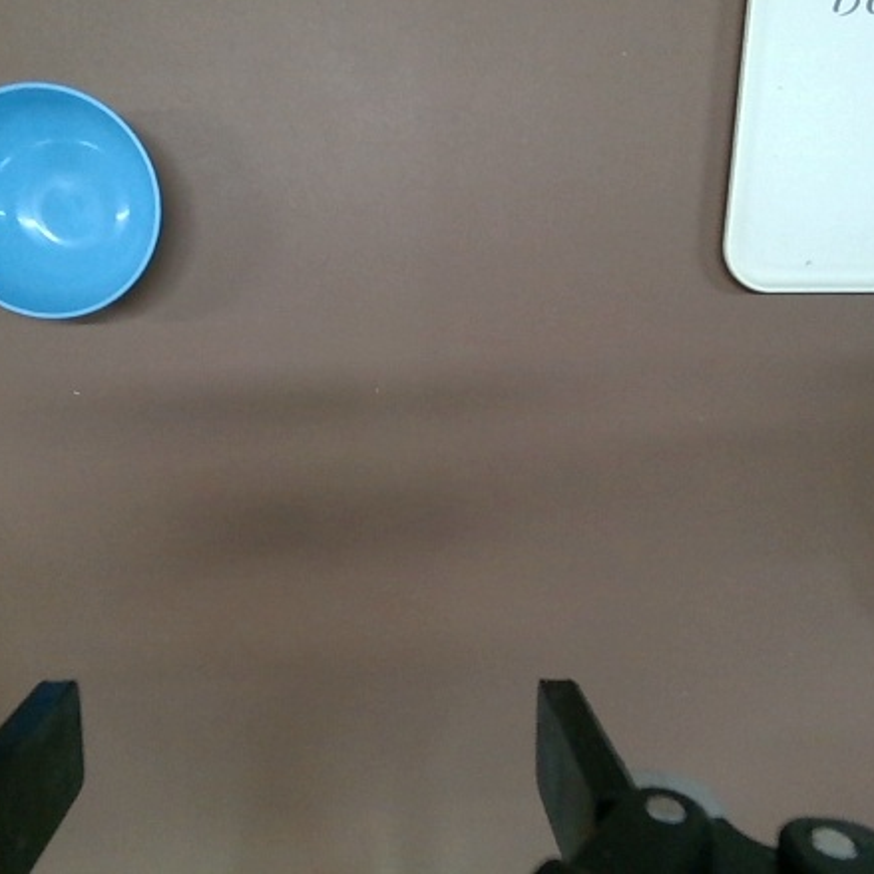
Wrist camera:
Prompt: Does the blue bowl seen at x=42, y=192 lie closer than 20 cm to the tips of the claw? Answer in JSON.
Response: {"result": false}

